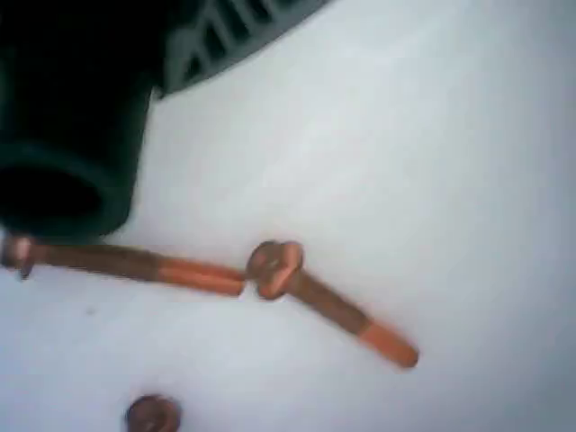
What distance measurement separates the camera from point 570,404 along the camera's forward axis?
21.0 cm

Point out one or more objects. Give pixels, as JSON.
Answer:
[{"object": "black sleeve", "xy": [55, 135]}, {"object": "white sheet", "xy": [450, 135]}]
